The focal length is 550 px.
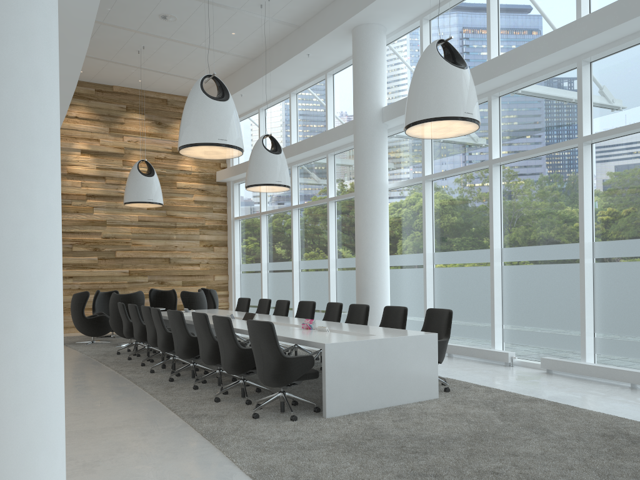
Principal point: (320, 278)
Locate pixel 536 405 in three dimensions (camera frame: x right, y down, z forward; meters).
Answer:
(2.26, 1.33, 5.79)

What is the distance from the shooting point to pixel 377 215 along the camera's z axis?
10471 mm

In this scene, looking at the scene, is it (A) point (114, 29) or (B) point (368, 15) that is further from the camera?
(A) point (114, 29)

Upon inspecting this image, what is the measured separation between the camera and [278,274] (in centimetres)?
1500

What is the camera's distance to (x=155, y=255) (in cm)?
1569

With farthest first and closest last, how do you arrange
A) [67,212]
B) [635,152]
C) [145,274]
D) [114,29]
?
1. [145,274]
2. [67,212]
3. [114,29]
4. [635,152]

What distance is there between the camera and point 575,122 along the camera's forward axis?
7.65 metres

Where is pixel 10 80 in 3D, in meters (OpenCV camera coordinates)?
(-1.50, -0.96, 2.69)

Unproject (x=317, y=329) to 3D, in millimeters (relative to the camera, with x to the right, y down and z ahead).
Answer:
(-26, 619, 6686)

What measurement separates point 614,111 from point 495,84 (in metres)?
1.90

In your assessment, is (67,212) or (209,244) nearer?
(67,212)

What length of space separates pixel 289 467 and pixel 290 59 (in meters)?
10.2

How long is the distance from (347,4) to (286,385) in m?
7.90

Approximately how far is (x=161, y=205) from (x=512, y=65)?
8.14 m

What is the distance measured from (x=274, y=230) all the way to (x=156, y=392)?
8865 mm

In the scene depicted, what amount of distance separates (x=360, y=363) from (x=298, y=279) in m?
8.65

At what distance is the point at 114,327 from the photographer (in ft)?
37.2

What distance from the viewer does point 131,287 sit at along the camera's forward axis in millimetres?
15398

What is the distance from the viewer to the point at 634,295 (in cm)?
695

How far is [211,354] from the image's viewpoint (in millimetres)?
6788

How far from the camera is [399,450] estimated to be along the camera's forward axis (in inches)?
172

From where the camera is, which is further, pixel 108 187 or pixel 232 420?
pixel 108 187

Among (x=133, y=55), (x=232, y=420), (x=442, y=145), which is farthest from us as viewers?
(x=133, y=55)
